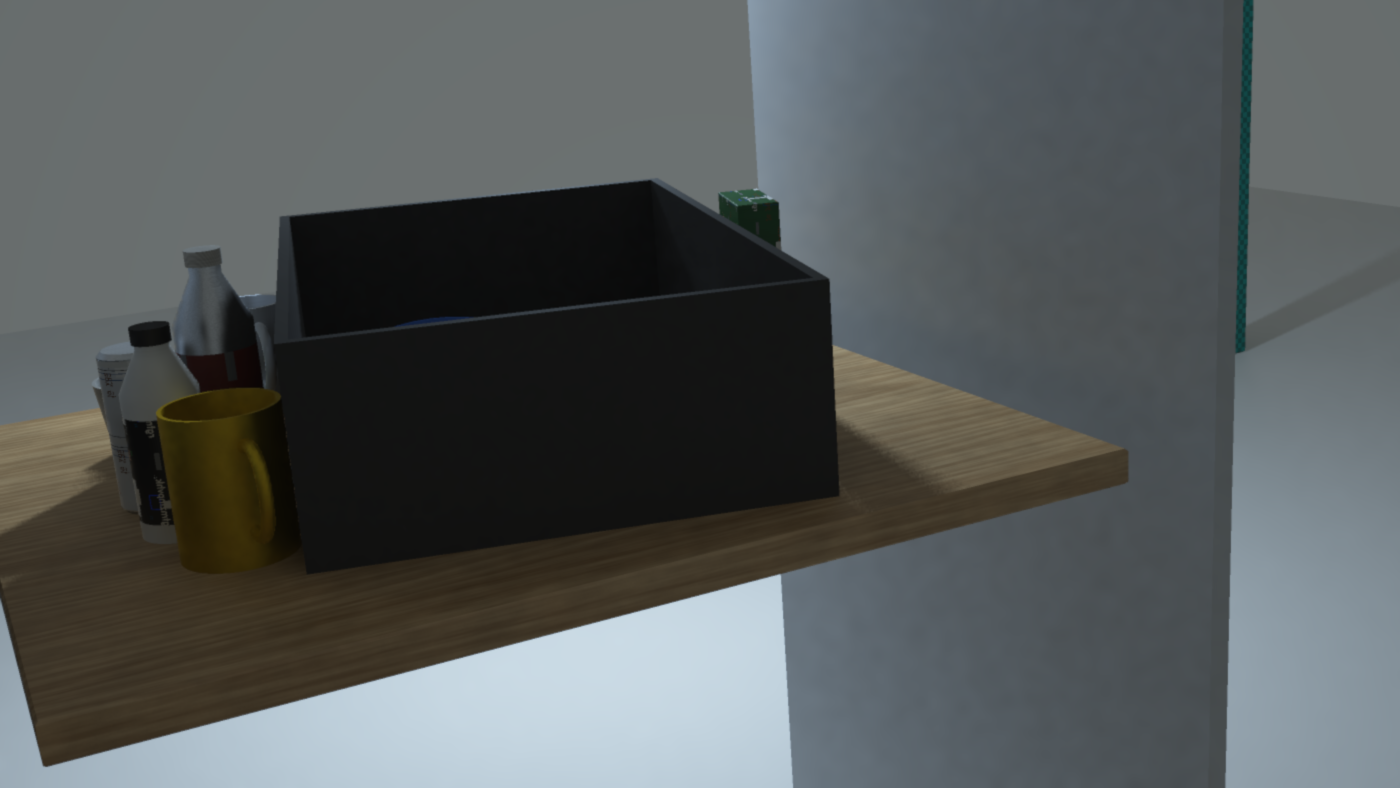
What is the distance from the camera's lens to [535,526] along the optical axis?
1193mm

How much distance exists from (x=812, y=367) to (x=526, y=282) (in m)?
0.607

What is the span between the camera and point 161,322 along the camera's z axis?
1.235 m

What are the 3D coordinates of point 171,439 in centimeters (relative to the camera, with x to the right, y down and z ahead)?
(-37.5, 3.2, 115.5)

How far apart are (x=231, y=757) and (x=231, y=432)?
4.673 feet

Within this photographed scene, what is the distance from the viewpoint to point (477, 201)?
67.45 inches

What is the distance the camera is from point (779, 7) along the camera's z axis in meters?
1.835

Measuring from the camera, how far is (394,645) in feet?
3.452

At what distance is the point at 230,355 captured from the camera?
132.1cm

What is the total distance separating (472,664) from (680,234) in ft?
4.132

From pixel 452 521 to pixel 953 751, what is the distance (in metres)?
0.824

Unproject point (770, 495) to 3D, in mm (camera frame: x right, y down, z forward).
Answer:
(53, 77, 1231)

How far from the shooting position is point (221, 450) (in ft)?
3.773

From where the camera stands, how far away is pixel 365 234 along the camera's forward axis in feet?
5.559

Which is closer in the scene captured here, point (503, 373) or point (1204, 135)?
point (503, 373)

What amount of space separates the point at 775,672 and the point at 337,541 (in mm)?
1506

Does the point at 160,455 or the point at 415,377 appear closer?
the point at 415,377

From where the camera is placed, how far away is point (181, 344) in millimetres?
1319

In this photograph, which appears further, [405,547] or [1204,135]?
[1204,135]

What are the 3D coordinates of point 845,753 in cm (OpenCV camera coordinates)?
(18.1, 44.7, 202.2)

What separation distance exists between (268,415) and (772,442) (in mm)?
369
